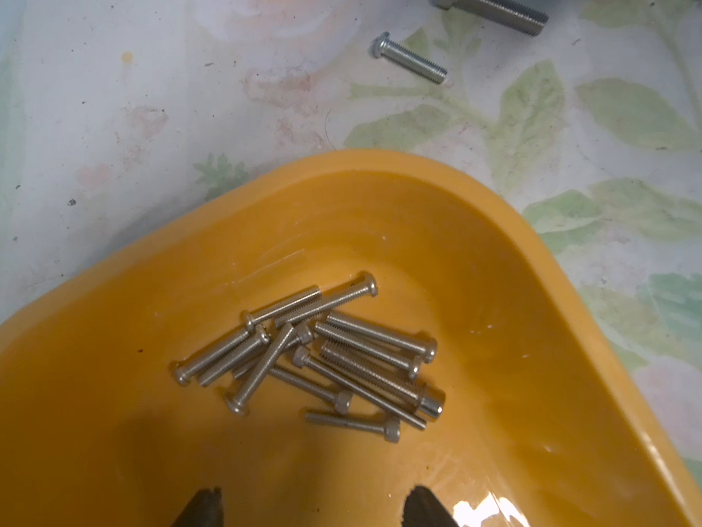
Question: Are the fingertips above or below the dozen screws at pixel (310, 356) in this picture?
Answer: In the picture, the fingertips are below the dozen screws at pixel (310, 356).

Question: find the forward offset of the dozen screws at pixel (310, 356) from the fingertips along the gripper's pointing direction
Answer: It's 5.3 cm.

